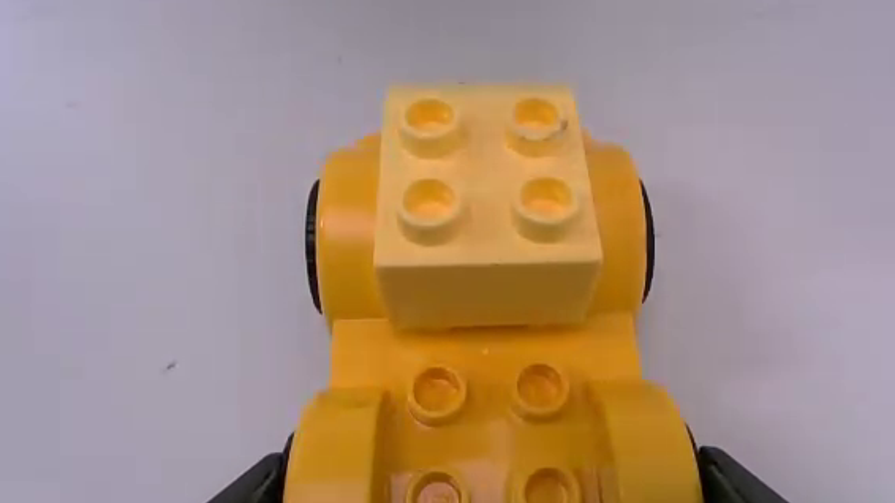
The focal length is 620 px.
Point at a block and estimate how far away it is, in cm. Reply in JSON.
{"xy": [484, 217], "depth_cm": 8.9}
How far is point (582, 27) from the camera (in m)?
0.174
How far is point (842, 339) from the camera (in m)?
0.127
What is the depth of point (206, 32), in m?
0.168
